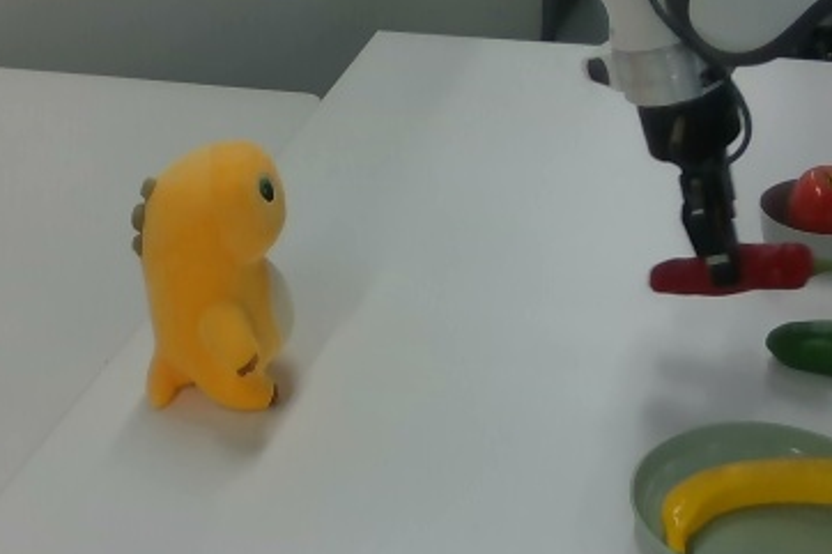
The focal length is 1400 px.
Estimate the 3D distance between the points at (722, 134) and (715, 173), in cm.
4.1
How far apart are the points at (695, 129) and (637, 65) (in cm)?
7.1
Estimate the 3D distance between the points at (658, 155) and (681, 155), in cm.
2.1
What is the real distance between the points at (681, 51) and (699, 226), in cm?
14.2
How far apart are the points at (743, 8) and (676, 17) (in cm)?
5.1
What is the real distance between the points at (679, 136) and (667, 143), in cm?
1.2
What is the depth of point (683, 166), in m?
1.118
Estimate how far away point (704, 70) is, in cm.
106.6
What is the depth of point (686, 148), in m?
1.107
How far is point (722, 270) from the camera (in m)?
1.174
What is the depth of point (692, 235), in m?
1.129
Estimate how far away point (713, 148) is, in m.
1.106
